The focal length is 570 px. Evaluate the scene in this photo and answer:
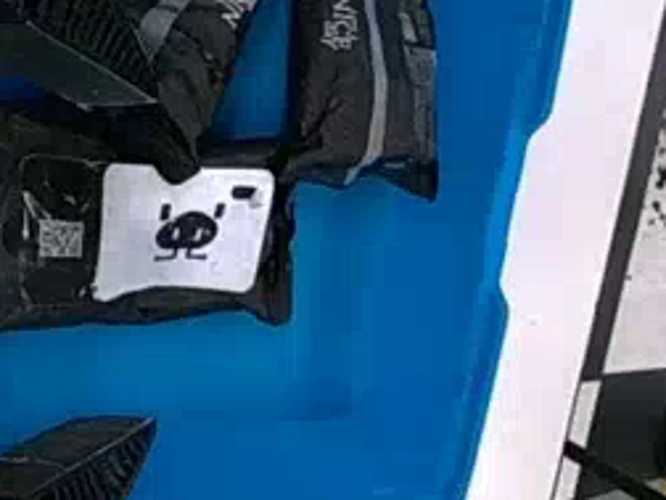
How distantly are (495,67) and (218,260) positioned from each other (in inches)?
5.84

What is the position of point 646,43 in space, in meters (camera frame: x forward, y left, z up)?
(0.392, -0.221, 0.146)

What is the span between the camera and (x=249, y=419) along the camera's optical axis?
30.2 centimetres

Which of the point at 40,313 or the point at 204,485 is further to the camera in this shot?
the point at 204,485

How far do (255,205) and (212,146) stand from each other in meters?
0.028

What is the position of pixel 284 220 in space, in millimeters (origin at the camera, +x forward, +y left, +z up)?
(243, 20, 12)

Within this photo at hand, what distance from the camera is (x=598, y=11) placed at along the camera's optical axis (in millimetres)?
362

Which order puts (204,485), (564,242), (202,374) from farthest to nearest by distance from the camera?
(564,242) → (202,374) → (204,485)

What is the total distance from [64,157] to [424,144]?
143mm

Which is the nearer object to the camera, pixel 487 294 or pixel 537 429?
pixel 487 294

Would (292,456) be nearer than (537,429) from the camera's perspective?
Yes

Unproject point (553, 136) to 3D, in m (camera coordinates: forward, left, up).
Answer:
(0.363, -0.143, 0.074)

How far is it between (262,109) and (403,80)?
0.064 m

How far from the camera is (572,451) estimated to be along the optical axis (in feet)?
5.229

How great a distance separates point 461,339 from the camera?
268 mm

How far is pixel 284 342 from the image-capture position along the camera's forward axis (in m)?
0.310

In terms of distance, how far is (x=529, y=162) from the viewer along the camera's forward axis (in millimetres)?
358

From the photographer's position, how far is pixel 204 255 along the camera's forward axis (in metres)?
0.230

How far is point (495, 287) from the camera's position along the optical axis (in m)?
0.263

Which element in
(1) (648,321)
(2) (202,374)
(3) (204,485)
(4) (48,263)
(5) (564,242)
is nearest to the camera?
(4) (48,263)

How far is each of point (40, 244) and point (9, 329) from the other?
0.036m

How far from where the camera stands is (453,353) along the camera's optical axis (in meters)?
0.271

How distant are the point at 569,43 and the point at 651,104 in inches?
58.76
